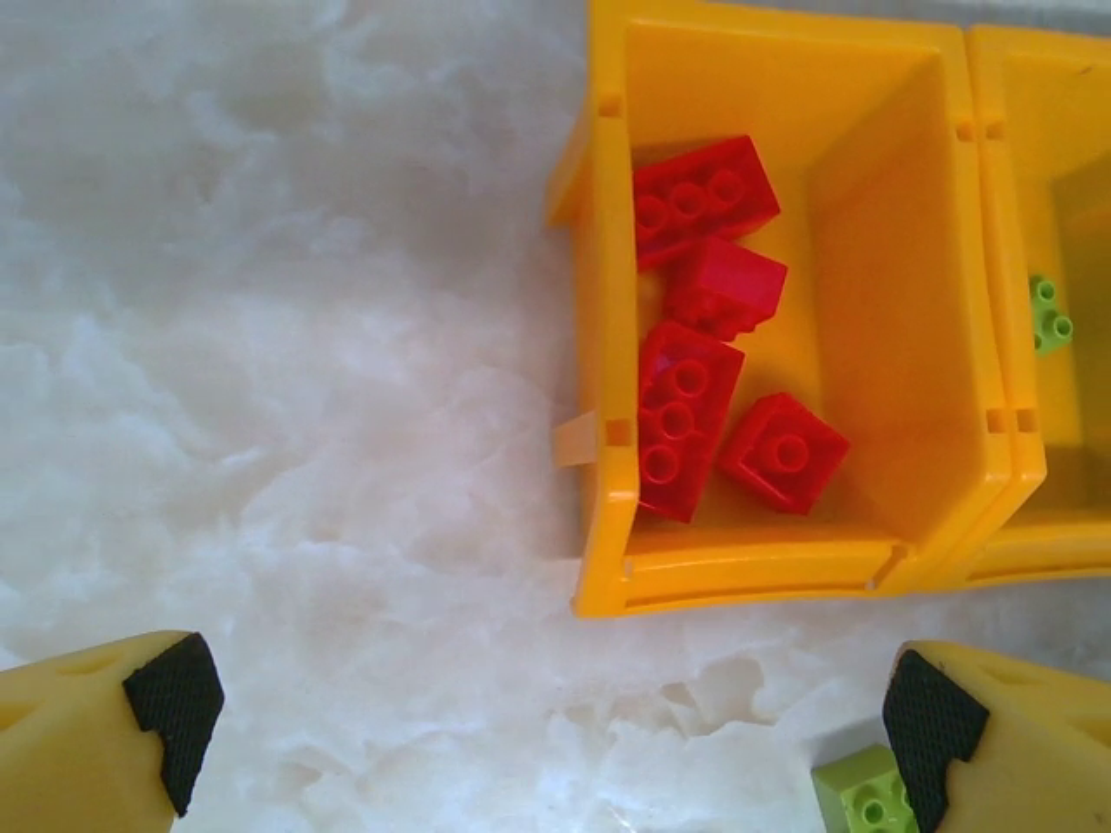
how far is the lime green lego at pixel (1051, 321) from the small red lego at pixel (726, 287) in real life
Reply in plain English.
Taking depth into account, the small red lego at pixel (726, 287) and the lime green lego at pixel (1051, 321) are 15.0 cm apart.
How wide does the small red lego at pixel (726, 287) measure? Reply in plain English.
To grasp the small red lego at pixel (726, 287), the gripper must open about 3.8 cm.
